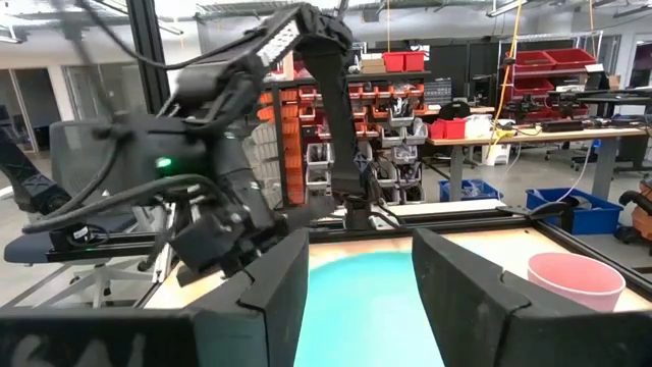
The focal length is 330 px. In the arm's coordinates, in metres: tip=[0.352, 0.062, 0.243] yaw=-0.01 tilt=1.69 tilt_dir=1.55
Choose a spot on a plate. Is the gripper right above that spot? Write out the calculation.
Plate: at (359, 280)
Where the gripper would land: below the picture
Gap right in the picture ≈ 0.017 m
Gap up in the picture ≈ 0.369 m
Picture right, in the arm's axes = (cos(yaw), sin(yaw)) = (cos(-0.01), sin(-0.01)) = (1.000, -0.010)
Picture up, in the arm's axes = (-sin(yaw), cos(yaw)) = (0.010, 1.000)
Move = gap right × picture right + gap up × picture up = 0.017 × (1.000, -0.010) + 0.369 × (0.010, 1.000) = (0.021, 0.369) m
New position = tip + move = (0.352, 0.062) + (0.021, 0.369) = (0.373, 0.431) m
Length of the move = √(0.021² + 0.369²) = 0.370 m
Lined up (within 0.02 m)? 0.370 ≥ 0.02, so no
